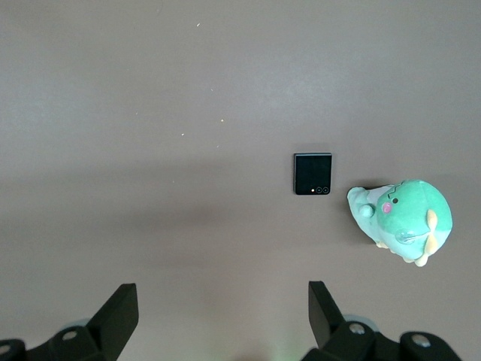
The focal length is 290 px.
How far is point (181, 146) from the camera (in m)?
0.583
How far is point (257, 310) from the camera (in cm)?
65.2
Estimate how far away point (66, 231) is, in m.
0.625
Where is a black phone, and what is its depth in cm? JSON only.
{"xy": [313, 167], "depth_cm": 57.5}
